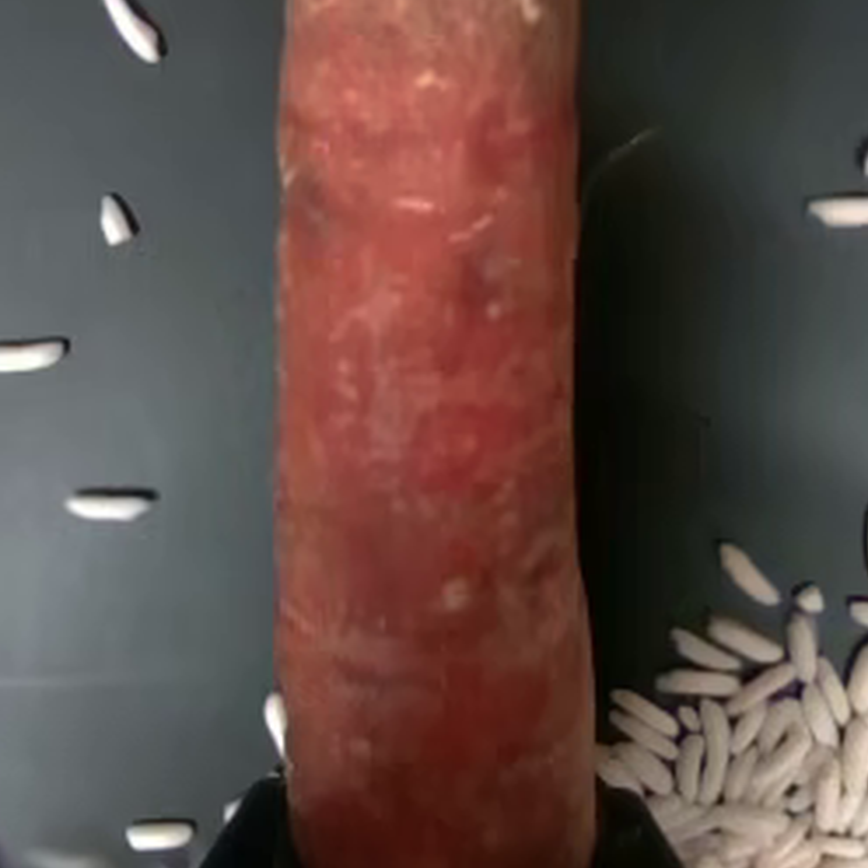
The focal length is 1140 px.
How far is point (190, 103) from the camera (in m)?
0.08
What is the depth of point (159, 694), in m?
0.10
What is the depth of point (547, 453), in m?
0.07
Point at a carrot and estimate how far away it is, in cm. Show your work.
Pixel: (428, 568)
Opposite edges: (276, 441), (570, 434)
Size in pixels = sqrt((570 - 276)**2 + (441 - 434)**2) = 294 px
Real size ~ 1.9 cm
Depth = focal length * real size / size in pixels = 1140 * 1.9 / 294 = 7.4 cm
